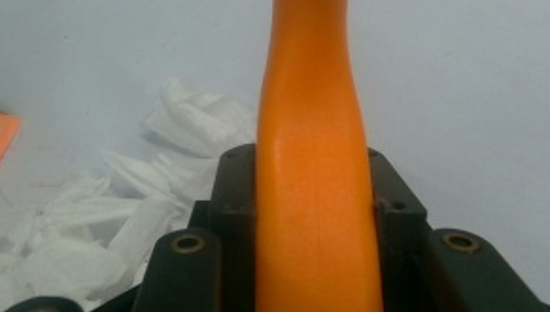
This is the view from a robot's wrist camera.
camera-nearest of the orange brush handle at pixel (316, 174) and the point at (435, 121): The orange brush handle at pixel (316, 174).
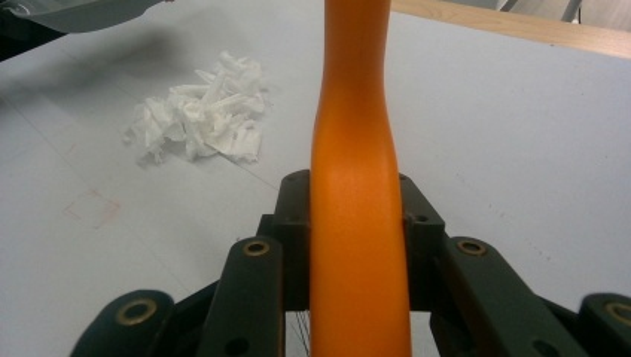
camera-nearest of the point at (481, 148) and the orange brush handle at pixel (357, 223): The orange brush handle at pixel (357, 223).
